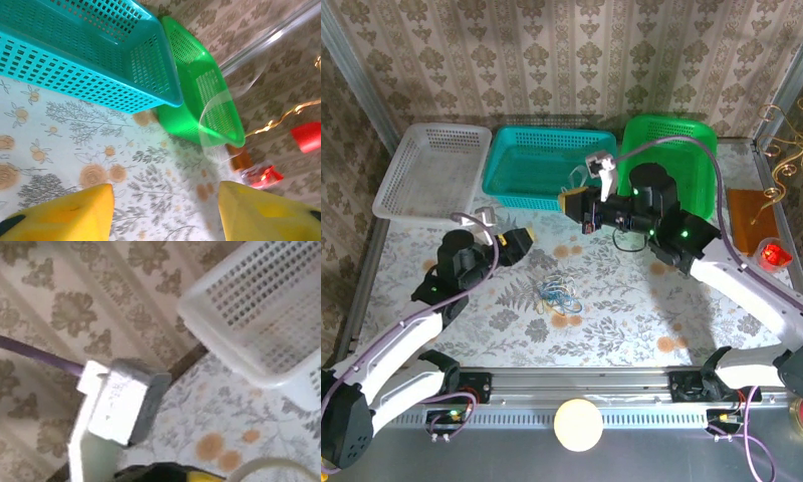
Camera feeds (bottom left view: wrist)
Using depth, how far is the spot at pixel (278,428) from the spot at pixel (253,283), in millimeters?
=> 226 mm.
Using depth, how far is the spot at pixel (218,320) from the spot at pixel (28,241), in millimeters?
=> 271 mm.
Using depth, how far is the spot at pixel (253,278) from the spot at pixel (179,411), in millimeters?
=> 215 mm.
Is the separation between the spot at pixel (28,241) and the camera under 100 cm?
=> Yes.
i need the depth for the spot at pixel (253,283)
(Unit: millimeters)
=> 678 mm.
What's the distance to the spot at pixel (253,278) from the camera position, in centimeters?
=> 67.5 cm.
